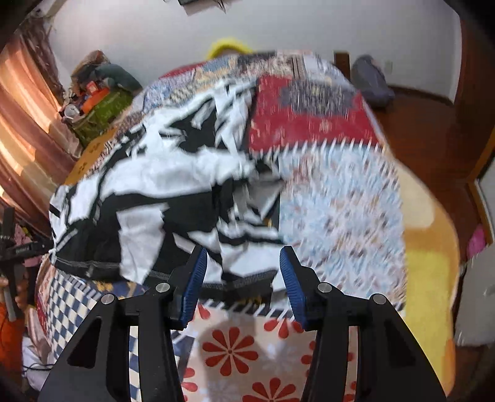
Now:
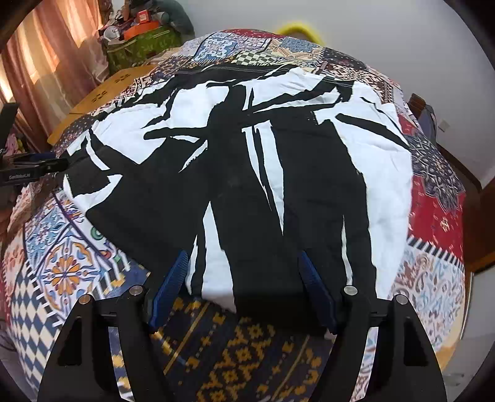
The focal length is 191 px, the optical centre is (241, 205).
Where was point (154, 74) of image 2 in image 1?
[118, 135]
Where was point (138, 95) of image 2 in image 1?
[108, 154]
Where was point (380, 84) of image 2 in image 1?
[288, 61]
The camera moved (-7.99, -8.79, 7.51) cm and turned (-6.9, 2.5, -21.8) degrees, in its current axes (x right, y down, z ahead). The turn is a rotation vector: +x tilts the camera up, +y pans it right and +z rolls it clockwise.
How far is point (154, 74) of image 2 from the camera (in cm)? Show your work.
In image 1: (118, 135)
Lens distortion: too large to triangulate
Estimated depth ≈ 41.2 cm
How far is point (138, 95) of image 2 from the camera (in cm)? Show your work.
In image 1: (108, 154)
Lens distortion: too large to triangulate
Estimated depth ≈ 24.6 cm
